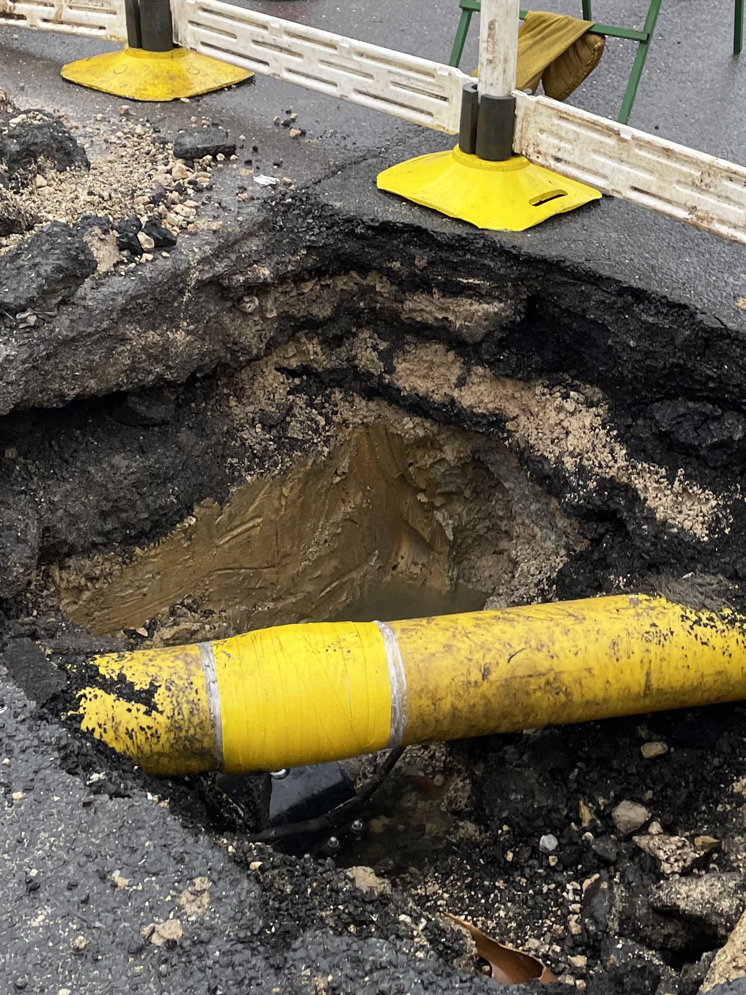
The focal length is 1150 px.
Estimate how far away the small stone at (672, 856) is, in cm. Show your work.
Endpoints: (641, 834), (686, 872)
Actual span ~ 15.5 cm
Span in the image = sqrt((686 - 641)**2 + (872 - 834)**2) = 59 px
Distance from the camera = focal length * actual span / span in the image = 1150 * 15.5 / 59 = 302.1 cm
